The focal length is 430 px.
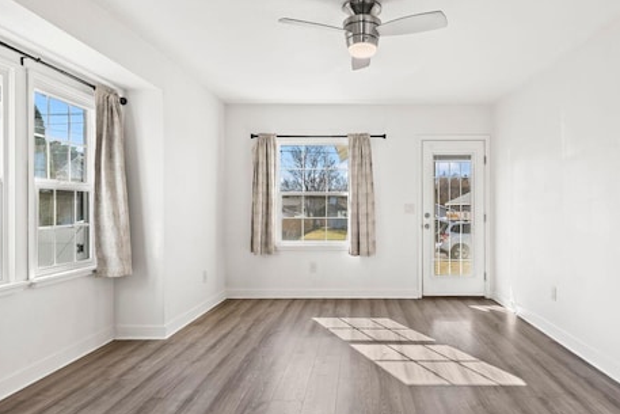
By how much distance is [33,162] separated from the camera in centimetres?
313

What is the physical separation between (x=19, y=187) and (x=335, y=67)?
268 cm

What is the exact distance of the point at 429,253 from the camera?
5532 mm

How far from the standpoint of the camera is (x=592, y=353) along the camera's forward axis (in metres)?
3.09

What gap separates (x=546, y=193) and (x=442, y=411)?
2.50 meters

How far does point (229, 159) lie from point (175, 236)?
5.59 ft

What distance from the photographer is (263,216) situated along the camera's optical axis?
18.4 ft

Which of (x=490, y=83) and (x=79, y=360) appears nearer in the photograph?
(x=79, y=360)

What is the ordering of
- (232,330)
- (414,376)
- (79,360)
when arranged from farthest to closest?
(232,330)
(79,360)
(414,376)

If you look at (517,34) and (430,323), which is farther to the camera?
(430,323)

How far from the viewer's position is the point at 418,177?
5.51 meters

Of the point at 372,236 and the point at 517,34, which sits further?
the point at 372,236

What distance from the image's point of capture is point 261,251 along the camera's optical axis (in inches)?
220

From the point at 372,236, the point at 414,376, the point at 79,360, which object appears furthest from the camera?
the point at 372,236

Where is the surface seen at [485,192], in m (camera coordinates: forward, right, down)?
(5.44, 2.31, -0.20)

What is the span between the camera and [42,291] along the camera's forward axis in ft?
10.5

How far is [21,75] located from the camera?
3.00 m

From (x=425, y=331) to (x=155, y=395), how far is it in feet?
7.88

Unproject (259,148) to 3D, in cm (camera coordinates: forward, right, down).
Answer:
(560, -63, -76)

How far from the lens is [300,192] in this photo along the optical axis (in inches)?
227

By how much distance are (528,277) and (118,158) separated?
4.15m

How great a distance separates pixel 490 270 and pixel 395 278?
1.25 metres

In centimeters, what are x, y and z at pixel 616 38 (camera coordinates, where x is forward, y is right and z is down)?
(281, 216, -118)
